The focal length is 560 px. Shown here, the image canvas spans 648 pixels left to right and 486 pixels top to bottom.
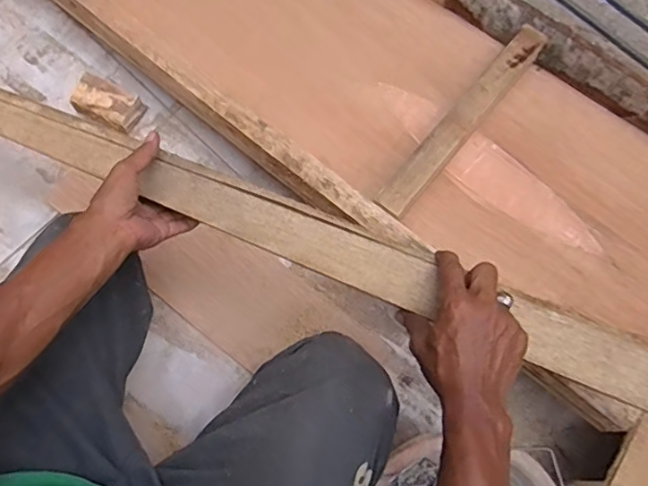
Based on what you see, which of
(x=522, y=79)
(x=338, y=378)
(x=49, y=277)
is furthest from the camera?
(x=522, y=79)

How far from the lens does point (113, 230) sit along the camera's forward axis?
49.5 centimetres

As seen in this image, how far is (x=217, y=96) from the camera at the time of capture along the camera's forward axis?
74.3cm

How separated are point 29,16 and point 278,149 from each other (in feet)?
1.686

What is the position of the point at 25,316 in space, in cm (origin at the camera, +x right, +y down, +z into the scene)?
(-23.8, 5.8, 42.1)

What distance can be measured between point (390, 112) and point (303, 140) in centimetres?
13.2

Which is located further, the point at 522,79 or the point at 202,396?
the point at 522,79

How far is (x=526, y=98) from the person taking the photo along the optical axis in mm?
842

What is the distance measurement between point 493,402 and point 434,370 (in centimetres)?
5.0

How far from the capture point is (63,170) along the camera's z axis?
81.2cm

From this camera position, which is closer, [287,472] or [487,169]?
[287,472]

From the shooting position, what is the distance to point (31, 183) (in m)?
0.803

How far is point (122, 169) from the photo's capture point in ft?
1.728

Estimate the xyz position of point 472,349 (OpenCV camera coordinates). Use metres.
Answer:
(0.117, 0.086, 0.467)

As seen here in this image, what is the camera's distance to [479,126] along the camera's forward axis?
2.694ft

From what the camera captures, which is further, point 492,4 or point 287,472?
point 492,4

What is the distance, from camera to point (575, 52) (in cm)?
80.6

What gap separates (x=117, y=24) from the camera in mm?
753

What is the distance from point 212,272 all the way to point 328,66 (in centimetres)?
35.4

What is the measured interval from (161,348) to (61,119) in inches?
13.36

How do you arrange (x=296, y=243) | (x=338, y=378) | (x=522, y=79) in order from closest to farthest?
(x=338, y=378) → (x=296, y=243) → (x=522, y=79)

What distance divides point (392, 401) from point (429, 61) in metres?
0.528

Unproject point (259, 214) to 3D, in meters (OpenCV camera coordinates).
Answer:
(-0.068, -0.029, 0.566)
